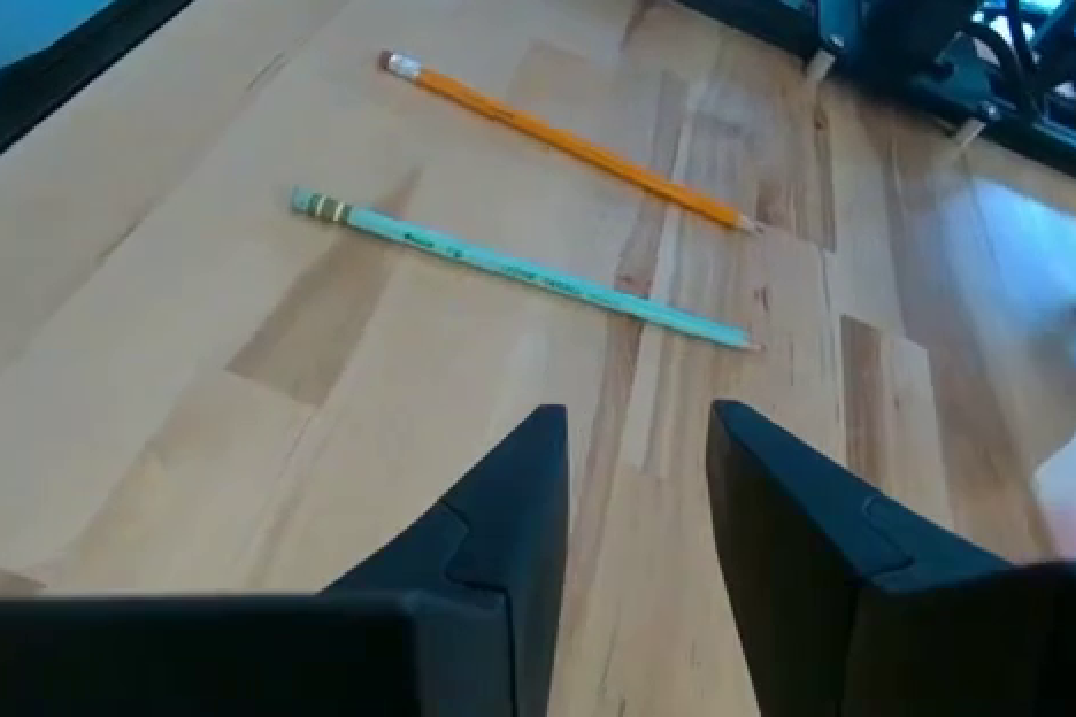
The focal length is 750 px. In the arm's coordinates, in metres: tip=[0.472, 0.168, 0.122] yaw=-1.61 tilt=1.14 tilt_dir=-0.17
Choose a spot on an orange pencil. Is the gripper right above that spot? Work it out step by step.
Orange pencil: pixel (398, 63)
Where the gripper would land: (473, 680)
Gap right in the image ≈ -0.061 m
Gap up in the image ≈ 0.245 m
Image right, in the arm's axes = (cos(yaw), sin(yaw)) = (cos(-1.61), sin(-1.61)) = (-0.039, -0.999)
Image up, in the arm's axes = (-sin(yaw), cos(yaw)) = (0.999, -0.039)
Move = gap right × image right + gap up × image up = -0.061 × (-0.039, -0.999) + 0.245 × (0.999, -0.039) = (0.247, 0.051) m
Target = tip + move = (0.472, 0.168) + (0.247, 0.051) = (0.719, 0.219) m
Distance to move = √(0.247² + 0.051²) = 0.252 m
Lined up (within 0.02 m)? 0.252 ≥ 0.02, so no
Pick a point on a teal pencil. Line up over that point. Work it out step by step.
Teal pencil: pixel (323, 207)
Where the gripper would land: (473, 680)
Gap right in the image ≈ -0.071 m
Gap up in the image ≈ 0.146 m
Image right, in the arm's axes = (cos(yaw), sin(yaw)) = (cos(-1.61), sin(-1.61)) = (-0.039, -0.999)
Image up, in the arm's axes = (-sin(yaw), cos(yaw)) = (0.999, -0.039)
Move = gap right × image right + gap up × image up = -0.071 × (-0.039, -0.999) + 0.146 × (0.999, -0.039) = (0.149, 0.065) m
Target = tip + move = (0.472, 0.168) + (0.149, 0.065) = (0.621, 0.233) m
Distance to move = √(0.149² + 0.065²) = 0.163 m
Lined up before moving (within 0.02 m)? 0.163 ≥ 0.02, so no
